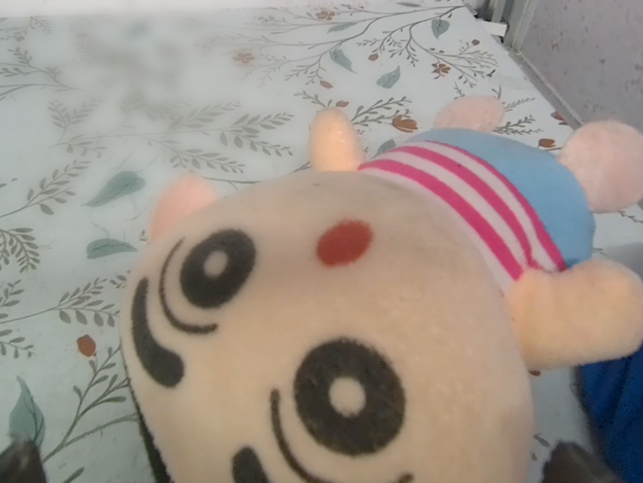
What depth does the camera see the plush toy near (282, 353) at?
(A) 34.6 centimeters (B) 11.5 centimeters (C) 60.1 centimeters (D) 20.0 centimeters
B
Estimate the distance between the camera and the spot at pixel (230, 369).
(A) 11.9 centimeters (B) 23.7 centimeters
A
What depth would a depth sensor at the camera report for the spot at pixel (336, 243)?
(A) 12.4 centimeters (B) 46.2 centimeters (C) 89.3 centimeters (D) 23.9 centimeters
A
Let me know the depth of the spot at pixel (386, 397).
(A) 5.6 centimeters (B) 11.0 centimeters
B
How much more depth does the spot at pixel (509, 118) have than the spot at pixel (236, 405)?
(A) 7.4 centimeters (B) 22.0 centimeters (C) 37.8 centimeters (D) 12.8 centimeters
B
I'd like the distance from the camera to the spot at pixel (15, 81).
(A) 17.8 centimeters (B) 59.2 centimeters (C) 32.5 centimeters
C
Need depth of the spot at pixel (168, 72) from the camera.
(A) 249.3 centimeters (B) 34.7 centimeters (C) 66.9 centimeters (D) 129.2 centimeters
B
